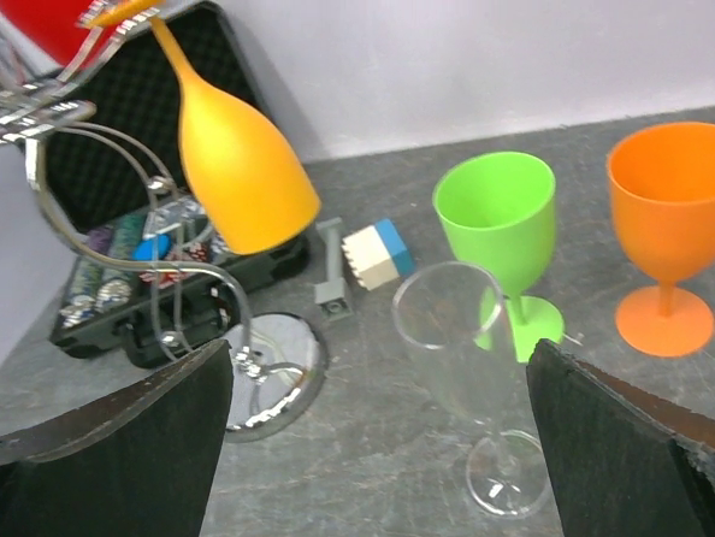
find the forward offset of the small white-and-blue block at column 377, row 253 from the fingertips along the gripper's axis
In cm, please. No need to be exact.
31 centimeters

